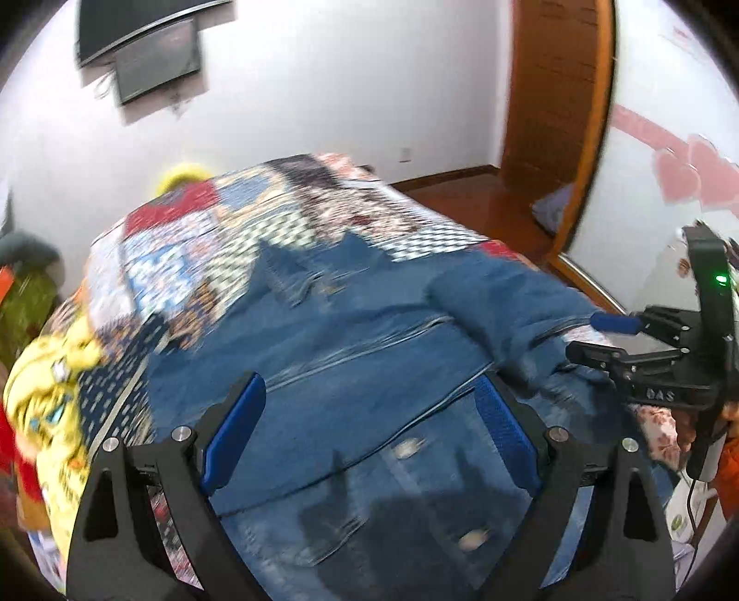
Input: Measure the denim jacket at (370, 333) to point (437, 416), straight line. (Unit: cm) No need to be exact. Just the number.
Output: 11
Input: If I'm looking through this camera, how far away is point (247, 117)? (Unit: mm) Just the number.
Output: 1026
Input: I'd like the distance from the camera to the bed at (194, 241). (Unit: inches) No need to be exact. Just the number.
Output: 19
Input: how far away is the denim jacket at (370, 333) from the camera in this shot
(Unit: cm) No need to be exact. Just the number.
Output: 31
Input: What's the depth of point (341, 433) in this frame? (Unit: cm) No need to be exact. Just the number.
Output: 23
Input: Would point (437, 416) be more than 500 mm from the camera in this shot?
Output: no
